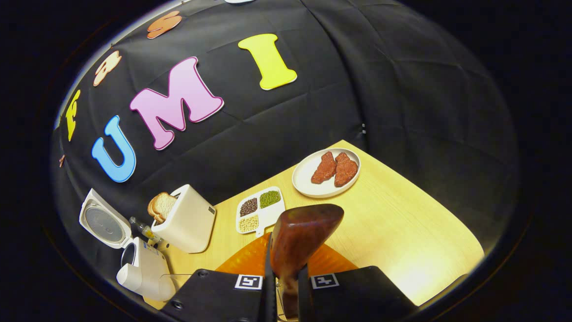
Now find how far the toaster near (185, 224) is from point (253, 275).
39.9 cm
Range to the divided dish near (260, 210)?
41.6 cm
Need the farther of the toaster near (185, 224) and point (379, 79) from the camera.
point (379, 79)
How far back from the lens is the plate near (305, 175)?
47.4 cm
